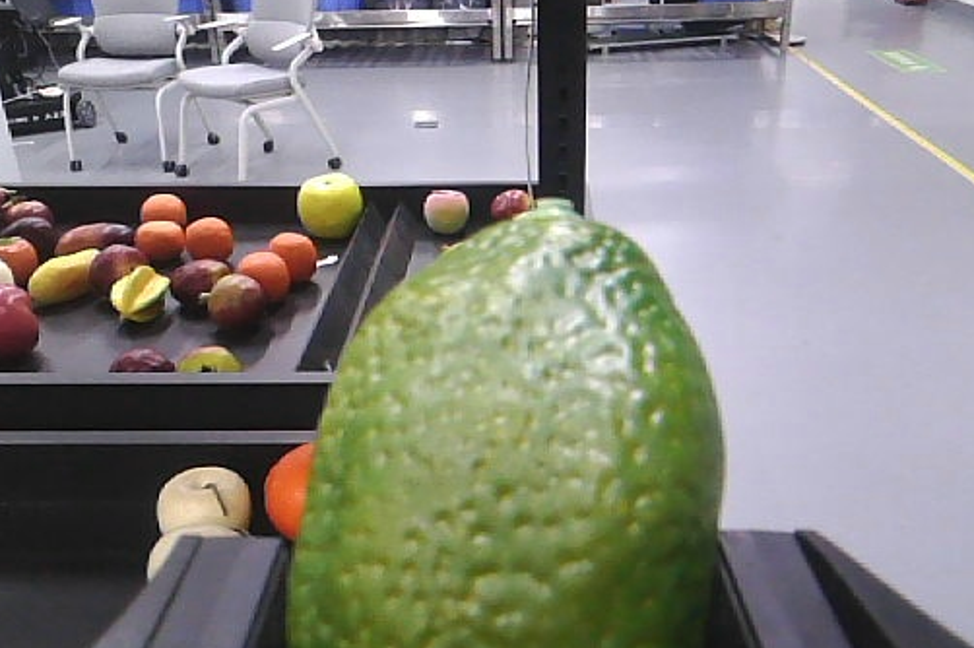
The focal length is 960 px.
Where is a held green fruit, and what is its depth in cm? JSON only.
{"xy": [507, 532], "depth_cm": 9.7}
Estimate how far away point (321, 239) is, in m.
1.66
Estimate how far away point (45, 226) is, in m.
1.57
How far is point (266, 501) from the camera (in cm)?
88.9
